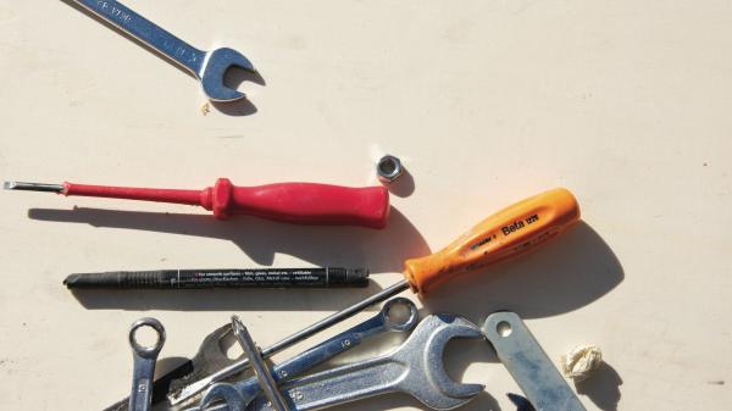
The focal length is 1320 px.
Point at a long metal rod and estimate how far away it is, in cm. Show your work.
Location: (288, 340)
Edge pixels: (168, 399), (408, 282)
Size in the image = √((408 - 168)² + (399 - 282)²) = 267 px
Real size ≈ 12.3 cm
Depth = focal length · real size / size in the image = 1320 · 12.3 / 267 = 60.8 cm
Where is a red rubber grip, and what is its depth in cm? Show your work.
Location: (267, 200)
Edge pixels: (65, 188), (387, 207)
Size in the image = √((387 - 65)² + (207 - 188)²) = 323 px
Real size ≈ 15.0 cm
Depth = focal length · real size / size in the image = 1320 · 15.0 / 323 = 61.3 cm
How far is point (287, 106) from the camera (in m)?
0.644
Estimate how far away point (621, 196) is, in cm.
63.8
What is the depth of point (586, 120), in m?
0.646
